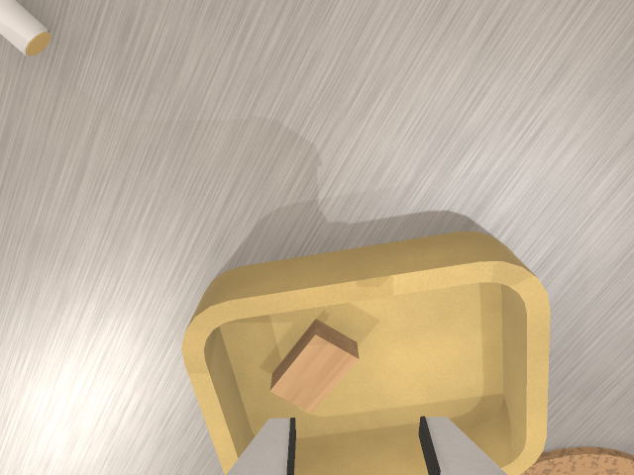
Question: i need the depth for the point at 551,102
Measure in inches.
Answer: 5.7 in or so.

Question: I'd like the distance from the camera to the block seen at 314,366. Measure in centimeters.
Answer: It's roughly 17.0 cm from the lens.

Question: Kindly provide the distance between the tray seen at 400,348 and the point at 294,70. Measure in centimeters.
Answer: Just about 11.4 cm.

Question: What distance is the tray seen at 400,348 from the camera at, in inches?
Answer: The camera is 7.1 in from the tray seen at 400,348.

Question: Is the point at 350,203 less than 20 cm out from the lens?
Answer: Yes.

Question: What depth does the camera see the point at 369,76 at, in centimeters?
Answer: 14.3 cm, roughly.

